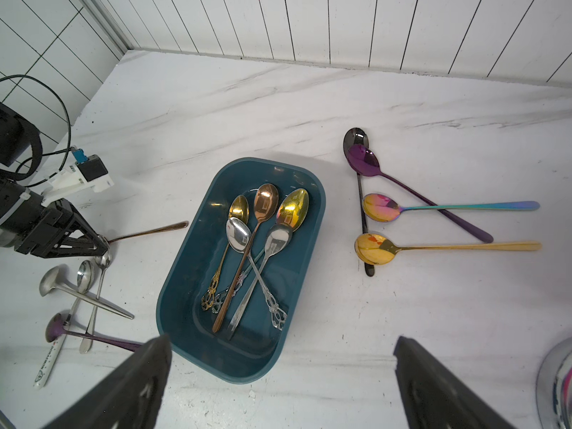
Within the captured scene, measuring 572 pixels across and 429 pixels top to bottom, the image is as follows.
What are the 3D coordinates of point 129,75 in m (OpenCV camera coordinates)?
(-0.400, -0.330, 0.603)

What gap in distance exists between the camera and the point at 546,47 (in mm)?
343

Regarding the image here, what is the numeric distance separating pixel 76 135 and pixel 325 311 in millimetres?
666

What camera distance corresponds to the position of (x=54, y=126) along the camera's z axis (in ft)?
1.91

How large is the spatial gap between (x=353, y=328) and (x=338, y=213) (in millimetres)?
145

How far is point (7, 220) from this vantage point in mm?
285

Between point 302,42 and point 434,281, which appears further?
point 302,42

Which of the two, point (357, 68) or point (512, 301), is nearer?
point (512, 301)

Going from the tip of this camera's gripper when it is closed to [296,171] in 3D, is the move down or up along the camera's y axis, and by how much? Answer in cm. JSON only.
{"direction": "up", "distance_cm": 10.4}

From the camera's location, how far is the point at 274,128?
0.44 meters

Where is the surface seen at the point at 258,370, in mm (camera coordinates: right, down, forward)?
(-29, 150, 247)

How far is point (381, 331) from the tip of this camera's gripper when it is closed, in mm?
239

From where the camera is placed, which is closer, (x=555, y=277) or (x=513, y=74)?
(x=555, y=277)

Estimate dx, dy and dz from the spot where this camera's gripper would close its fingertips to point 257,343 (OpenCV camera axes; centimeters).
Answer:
(-3.5, 10.5, 21.4)

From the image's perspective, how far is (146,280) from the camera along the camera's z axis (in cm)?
37.9

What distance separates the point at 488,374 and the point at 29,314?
667 millimetres

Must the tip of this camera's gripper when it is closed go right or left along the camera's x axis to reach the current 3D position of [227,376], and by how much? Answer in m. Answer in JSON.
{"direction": "left", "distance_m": 0.059}

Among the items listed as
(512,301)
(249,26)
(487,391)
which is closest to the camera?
(487,391)

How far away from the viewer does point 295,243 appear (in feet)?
1.14

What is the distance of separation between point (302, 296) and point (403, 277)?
0.13 metres

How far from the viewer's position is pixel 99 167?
1.104 ft

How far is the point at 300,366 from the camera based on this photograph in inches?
11.49

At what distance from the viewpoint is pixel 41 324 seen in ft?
1.27

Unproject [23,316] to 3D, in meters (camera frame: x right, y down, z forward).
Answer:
(-0.450, 0.164, 0.400)

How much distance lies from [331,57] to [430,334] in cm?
46.9

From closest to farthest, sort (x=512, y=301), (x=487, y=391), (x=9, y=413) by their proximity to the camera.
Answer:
(x=487, y=391), (x=512, y=301), (x=9, y=413)

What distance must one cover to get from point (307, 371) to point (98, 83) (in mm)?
819
